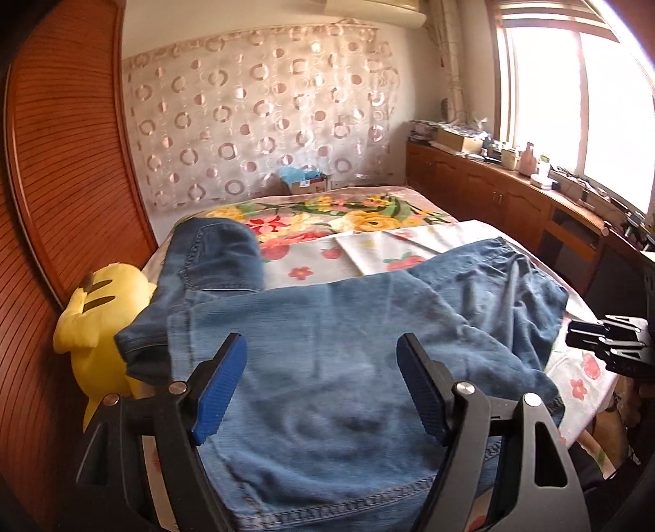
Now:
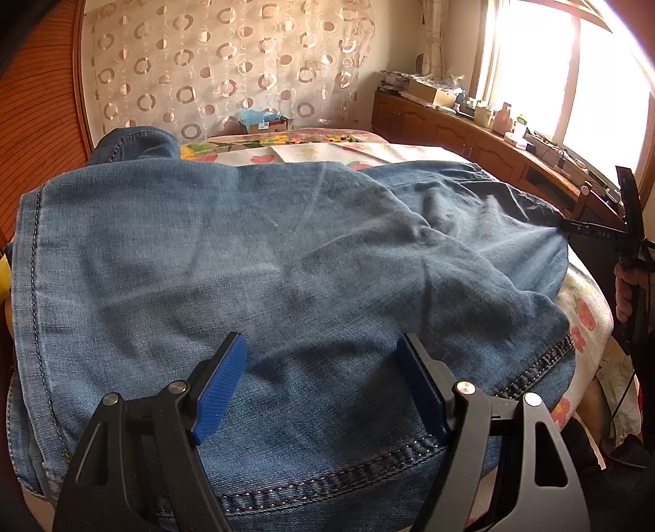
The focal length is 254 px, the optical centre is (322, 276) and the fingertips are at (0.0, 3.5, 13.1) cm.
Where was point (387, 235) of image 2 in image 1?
[440, 336]
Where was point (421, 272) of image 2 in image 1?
[464, 363]
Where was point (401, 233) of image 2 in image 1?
[449, 333]
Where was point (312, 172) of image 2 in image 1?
[383, 285]
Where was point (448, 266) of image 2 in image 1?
[480, 358]
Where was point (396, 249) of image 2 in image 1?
[447, 346]
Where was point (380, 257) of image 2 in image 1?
[436, 354]
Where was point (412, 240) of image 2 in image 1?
[457, 337]
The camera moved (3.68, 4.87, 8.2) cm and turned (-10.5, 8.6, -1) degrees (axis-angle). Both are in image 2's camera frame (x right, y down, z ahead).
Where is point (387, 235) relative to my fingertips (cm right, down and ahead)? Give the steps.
In image 1: (440, 336)
Lens distortion: too large to triangulate
Depth by eye ≈ 16.9 cm
Right of the camera ≈ 4.5 cm
Down from the camera ≈ -2.8 cm
From the fingertips = (right, down, depth) - fingertips = (4.5, -2.8, 16.9) - (0.0, 3.5, 13.1) = (4.5, -6.3, 3.8) cm
Is that point where the fingertips would close? no
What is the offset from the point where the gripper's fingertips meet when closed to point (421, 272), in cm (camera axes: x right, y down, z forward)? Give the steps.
In image 1: (464, 363)
Lens distortion: too large to triangulate
Depth by eye ≈ 14.1 cm
Right of the camera ≈ 5.8 cm
Down from the camera ≈ -0.2 cm
From the fingertips = (right, down, depth) - fingertips = (5.8, -0.2, 14.1) - (0.0, 3.5, 13.1) = (5.8, -3.7, 1.0) cm
Is that point where the fingertips would close? no
